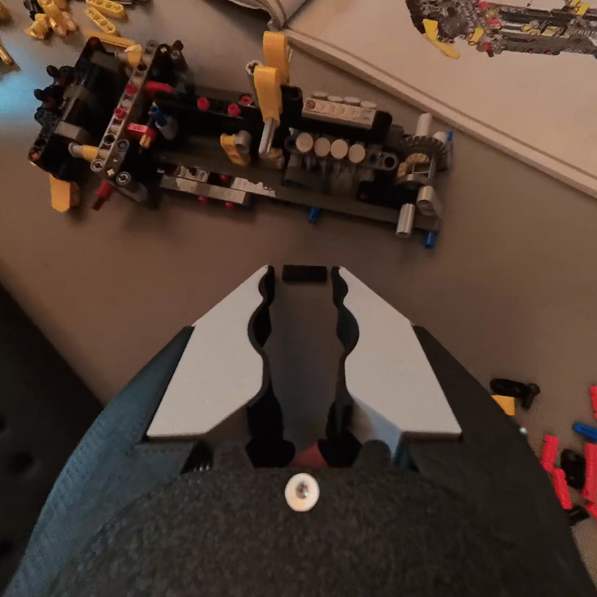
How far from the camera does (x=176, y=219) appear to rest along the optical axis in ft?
0.553

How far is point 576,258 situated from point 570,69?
0.410 ft

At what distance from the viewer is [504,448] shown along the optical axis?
58 millimetres

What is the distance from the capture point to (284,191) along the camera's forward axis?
158mm

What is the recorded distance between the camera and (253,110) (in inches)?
5.27

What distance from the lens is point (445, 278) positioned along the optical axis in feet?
0.488

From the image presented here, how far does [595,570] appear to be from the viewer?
115mm

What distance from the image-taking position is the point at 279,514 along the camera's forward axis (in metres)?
0.047

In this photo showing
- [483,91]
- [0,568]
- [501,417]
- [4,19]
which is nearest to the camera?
[501,417]

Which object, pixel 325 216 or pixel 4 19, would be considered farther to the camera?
pixel 4 19

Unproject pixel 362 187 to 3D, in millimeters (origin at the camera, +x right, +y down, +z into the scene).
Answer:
(35, -60, 150)

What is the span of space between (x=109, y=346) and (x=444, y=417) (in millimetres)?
162

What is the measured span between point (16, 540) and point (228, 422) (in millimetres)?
129

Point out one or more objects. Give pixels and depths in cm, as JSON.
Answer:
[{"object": "open instruction booklet", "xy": [516, 109], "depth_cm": 16.6}, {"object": "grey table", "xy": [480, 271], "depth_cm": 14.8}]

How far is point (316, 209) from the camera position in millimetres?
156

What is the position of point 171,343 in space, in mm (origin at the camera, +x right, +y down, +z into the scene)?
(-39, 14, 89)

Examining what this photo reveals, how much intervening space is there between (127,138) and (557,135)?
9.65 inches

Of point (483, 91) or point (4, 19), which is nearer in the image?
point (483, 91)
